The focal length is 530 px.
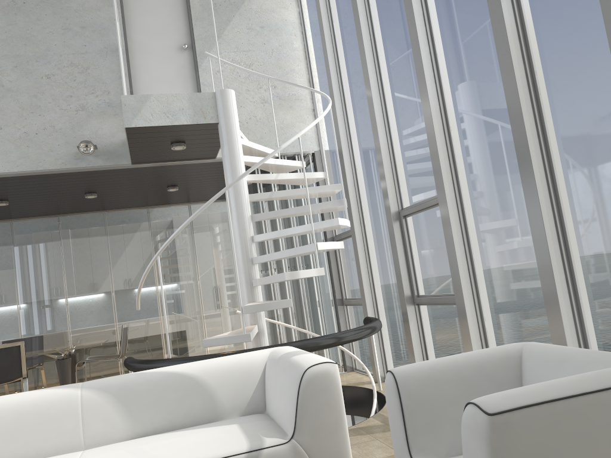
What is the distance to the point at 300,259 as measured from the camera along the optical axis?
6325 millimetres

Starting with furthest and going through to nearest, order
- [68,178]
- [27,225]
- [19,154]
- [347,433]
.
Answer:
[27,225] → [68,178] → [19,154] → [347,433]

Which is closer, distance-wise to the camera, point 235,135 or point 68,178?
point 235,135

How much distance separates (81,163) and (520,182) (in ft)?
15.0

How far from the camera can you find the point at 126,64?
605 centimetres

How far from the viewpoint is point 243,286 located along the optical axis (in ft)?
15.7

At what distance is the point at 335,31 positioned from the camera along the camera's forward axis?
5.76m

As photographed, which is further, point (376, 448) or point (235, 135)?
point (235, 135)

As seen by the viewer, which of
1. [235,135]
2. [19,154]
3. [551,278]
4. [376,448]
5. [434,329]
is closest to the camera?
[551,278]

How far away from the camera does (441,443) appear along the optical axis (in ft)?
6.55

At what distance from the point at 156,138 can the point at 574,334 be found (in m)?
3.97

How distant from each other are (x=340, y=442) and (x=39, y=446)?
5.29 feet

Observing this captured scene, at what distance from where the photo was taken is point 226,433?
8.99 ft

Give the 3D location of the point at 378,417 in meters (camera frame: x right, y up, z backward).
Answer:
(0.56, -1.45, -4.09)

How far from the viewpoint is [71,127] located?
580 cm

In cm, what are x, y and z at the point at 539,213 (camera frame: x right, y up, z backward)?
(129, 8, -291)

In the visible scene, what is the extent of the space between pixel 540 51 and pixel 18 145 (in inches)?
202

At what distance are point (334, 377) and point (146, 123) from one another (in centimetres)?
317

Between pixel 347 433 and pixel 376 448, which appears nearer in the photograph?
pixel 347 433

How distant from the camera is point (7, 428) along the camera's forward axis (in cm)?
281

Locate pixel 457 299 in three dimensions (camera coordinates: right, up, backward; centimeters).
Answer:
(109, -51, -379)

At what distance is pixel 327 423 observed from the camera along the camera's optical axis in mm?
2559

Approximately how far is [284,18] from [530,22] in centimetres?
427
